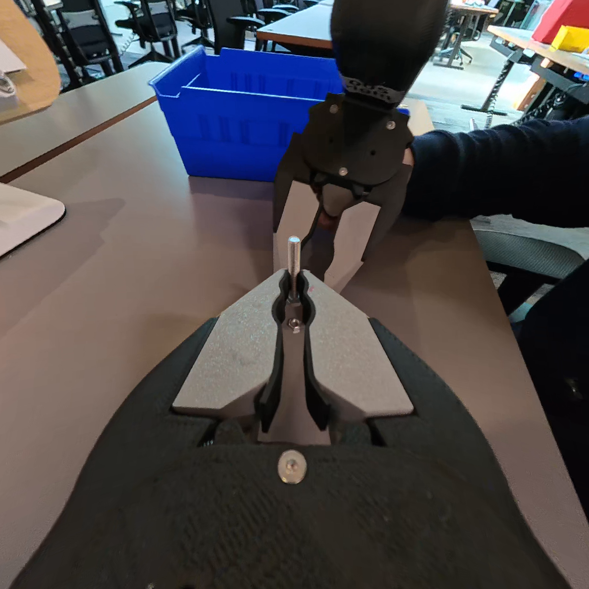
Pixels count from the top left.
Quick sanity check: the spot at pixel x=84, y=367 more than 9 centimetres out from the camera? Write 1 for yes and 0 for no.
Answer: 1
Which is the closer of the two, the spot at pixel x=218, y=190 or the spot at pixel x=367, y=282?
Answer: the spot at pixel x=367, y=282
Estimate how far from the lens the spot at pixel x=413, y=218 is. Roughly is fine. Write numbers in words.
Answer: thirty-two centimetres
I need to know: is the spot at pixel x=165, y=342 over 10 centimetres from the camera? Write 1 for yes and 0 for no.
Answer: 1
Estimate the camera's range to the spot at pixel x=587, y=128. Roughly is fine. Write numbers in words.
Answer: twenty-five centimetres
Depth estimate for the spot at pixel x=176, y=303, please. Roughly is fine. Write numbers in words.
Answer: twenty-two centimetres
